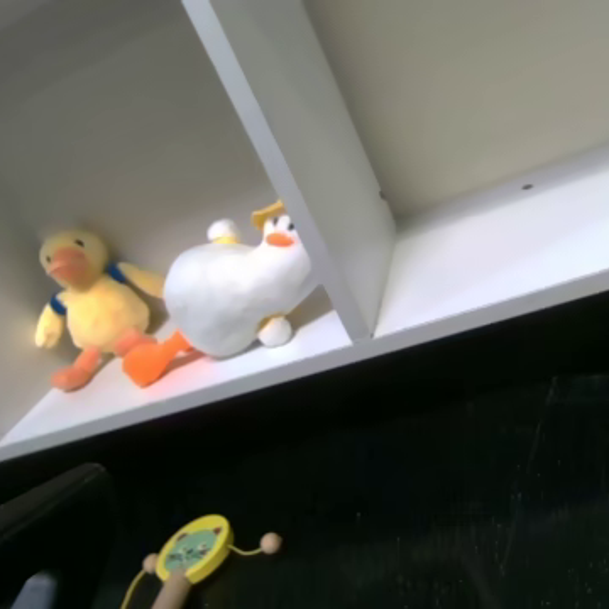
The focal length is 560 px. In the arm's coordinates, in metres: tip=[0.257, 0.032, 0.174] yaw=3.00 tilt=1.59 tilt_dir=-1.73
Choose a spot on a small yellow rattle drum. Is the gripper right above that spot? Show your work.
Small yellow rattle drum: at (197, 550)
Going straight down, the gripper lands: below the picture
Offset right in the picture ≈ -0.190 m
Offset up in the picture ≈ 0.163 m
Picture right, in the arm's axes = (cos(yaw), sin(yaw)) = (cos(3.00), sin(3.00)) = (-0.990, 0.141)
Picture up, in the arm's axes = (-sin(yaw), cos(yaw)) = (-0.141, -0.990)
Move = offset right × picture right + offset up × picture up = -0.190 × (-0.990, 0.141) + 0.163 × (-0.141, -0.990) = (0.165, -0.188) m
New position = tip + move = (0.257, 0.032) + (0.165, -0.188) = (0.422, -0.156) m
Length of the move = √(0.165² + (-0.188)²) = 0.250 m
Lined up (within 0.02 m)? 0.250 ≥ 0.02, so no
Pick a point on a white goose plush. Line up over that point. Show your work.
White goose plush: at (237, 285)
Going straight down, the gripper lands: below the picture
Offset right in the picture ≈ -0.111 m
Offset up in the picture ≈ 0.242 m
Picture right, in the arm's axes = (cos(yaw), sin(yaw)) = (cos(3.00), sin(3.00)) = (-0.990, 0.141)
Picture up, in the arm's axes = (-sin(yaw), cos(yaw)) = (-0.141, -0.990)
Move = offset right × picture right + offset up × picture up = -0.111 × (-0.990, 0.141) + 0.242 × (-0.141, -0.990) = (0.076, -0.255) m
New position = tip + move = (0.257, 0.032) + (0.076, -0.255) = (0.333, -0.223) m
Length of the move = √(0.076² + (-0.255)²) = 0.266 m
Lined up before the move (within 0.02 m)? 0.266 ≥ 0.02, so no
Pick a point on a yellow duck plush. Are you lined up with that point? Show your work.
Yellow duck plush: at (98, 307)
Going straight down, the gripper lands: below the picture
Offset right in the picture ≈ -0.264 m
Offset up in the picture ≈ 0.325 m
Picture right, in the arm's axes = (cos(yaw), sin(yaw)) = (cos(3.00), sin(3.00)) = (-0.990, 0.141)
Picture up, in the arm's axes = (-sin(yaw), cos(yaw)) = (-0.141, -0.990)
Move = offset right × picture right + offset up × picture up = -0.264 × (-0.990, 0.141) + 0.325 × (-0.141, -0.990) = (0.216, -0.359) m
New position = tip + move = (0.257, 0.032) + (0.216, -0.359) = (0.473, -0.327) m
Length of the move = √(0.216² + (-0.359)²) = 0.419 m
Lined up (within 0.02 m)? 0.419 ≥ 0.02, so no
